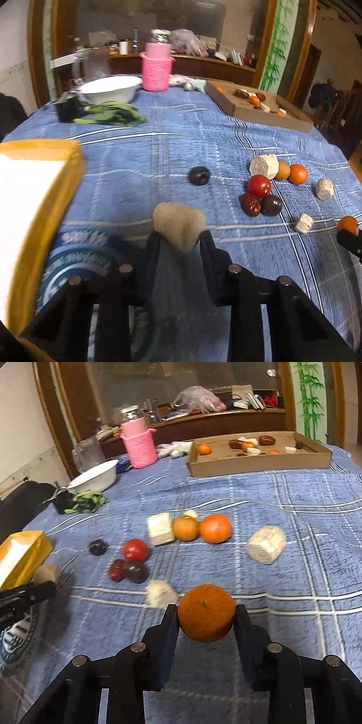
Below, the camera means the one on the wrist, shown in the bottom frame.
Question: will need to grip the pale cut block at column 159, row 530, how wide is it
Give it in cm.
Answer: 2.8

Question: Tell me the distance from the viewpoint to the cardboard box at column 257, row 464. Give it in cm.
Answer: 33.0

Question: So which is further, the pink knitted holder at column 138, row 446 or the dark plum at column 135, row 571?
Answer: pink knitted holder

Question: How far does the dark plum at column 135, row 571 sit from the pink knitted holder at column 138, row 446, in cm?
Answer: 42.1

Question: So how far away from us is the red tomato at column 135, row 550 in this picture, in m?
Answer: 0.207

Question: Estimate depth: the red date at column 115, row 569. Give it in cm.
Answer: 20.3

